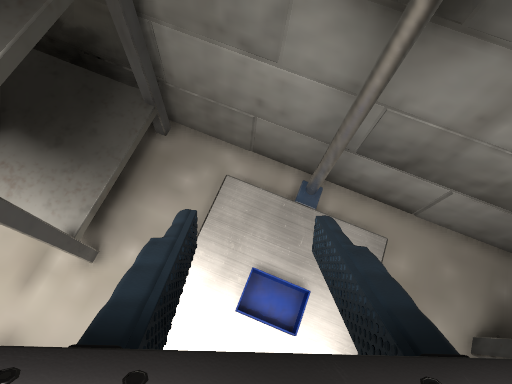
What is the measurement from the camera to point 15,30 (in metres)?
0.431

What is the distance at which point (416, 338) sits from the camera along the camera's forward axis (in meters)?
0.098

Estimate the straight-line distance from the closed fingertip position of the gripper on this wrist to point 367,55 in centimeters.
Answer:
46.9

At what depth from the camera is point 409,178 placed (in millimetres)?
821

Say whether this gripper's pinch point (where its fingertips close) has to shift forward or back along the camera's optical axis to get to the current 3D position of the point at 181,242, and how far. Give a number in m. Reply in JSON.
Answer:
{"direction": "back", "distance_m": 0.052}

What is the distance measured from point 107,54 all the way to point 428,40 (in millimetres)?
722

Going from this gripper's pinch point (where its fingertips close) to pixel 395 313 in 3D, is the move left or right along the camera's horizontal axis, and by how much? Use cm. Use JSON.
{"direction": "right", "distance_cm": 4.5}

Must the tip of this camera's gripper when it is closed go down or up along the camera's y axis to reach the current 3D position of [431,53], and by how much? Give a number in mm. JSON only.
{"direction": "up", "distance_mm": 233}

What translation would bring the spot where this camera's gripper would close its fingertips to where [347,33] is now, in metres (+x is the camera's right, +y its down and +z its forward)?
(0.145, -0.275, 0.330)

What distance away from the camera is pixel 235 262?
81.2 centimetres

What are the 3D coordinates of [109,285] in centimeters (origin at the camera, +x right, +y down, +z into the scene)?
(-36.6, 23.4, 84.8)

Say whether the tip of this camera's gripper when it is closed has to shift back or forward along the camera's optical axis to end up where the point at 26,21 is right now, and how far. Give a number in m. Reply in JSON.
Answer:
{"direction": "forward", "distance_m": 0.231}

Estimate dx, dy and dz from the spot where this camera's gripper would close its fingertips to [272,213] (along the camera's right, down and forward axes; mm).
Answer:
(42, 31, 656)

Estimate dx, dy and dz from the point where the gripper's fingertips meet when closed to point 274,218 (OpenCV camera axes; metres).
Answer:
(0.047, 0.043, 0.651)

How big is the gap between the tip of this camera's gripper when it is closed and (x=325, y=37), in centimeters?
46.3

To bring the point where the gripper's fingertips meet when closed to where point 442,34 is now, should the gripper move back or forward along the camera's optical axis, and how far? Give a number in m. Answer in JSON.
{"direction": "forward", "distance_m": 0.274}

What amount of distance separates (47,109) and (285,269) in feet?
2.324

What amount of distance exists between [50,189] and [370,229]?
815 mm

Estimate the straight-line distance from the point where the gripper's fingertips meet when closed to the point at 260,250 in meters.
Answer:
0.631

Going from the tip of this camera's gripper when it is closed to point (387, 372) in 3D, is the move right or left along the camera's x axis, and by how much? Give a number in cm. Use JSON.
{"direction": "right", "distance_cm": 2.7}
